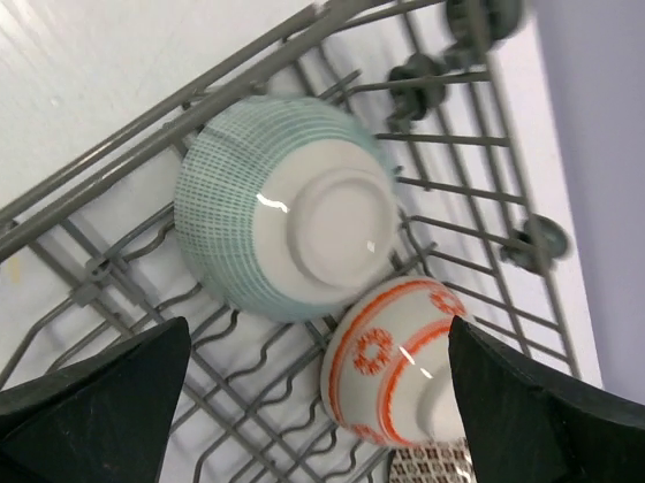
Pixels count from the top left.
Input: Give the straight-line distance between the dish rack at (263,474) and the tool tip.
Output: 17 centimetres
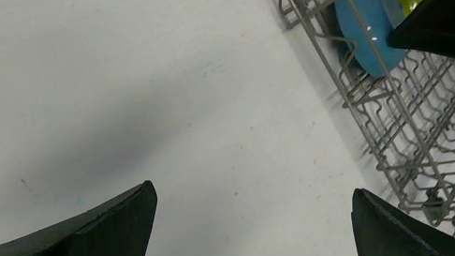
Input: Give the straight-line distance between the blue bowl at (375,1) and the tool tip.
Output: 33 centimetres
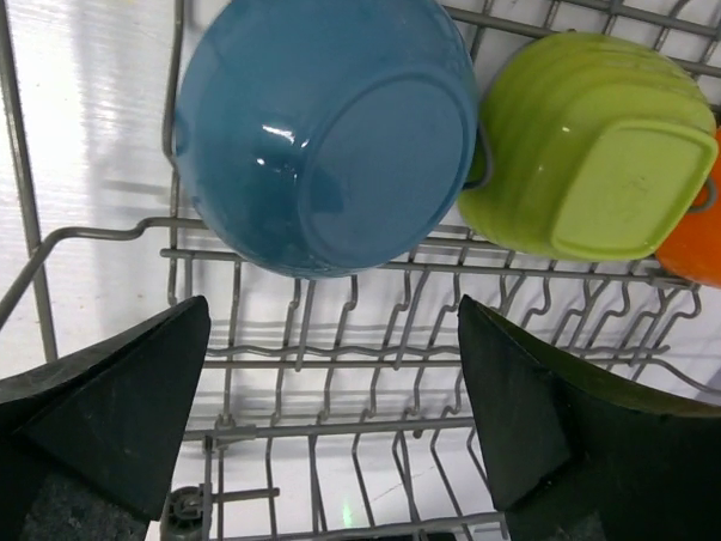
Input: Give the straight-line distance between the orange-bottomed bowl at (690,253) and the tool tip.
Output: 21 centimetres
